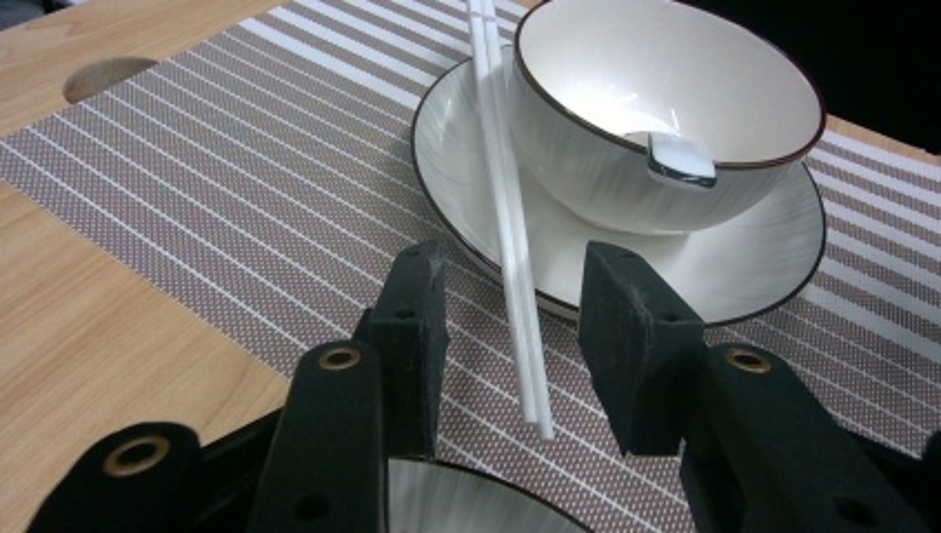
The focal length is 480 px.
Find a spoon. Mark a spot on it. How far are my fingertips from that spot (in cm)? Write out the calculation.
Where the fingertips would meet: pixel (511, 299), depth ≈ 11.4 cm
Spoon: pixel (680, 158), depth ≈ 12.2 cm
Forward = object depth − fingertip depth = 12.2 − 11.4 = 0.8 cm
Right of the fingertips ≈ 4.3 cm
Down from the fingertips ≈ -3.5 cm
Distance = √(forward² + right² + down²) = √(0.8² + 4.3² + (-3.5)²) = 5.6 cm
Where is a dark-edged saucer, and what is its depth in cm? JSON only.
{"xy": [764, 256], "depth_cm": 20.3}
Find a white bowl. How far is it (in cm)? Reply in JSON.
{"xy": [664, 101], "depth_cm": 21.9}
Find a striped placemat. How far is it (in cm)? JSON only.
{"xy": [223, 189], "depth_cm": 21.5}
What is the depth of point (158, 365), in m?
0.166
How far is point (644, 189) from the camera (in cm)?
15.4
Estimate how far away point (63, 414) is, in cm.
15.3
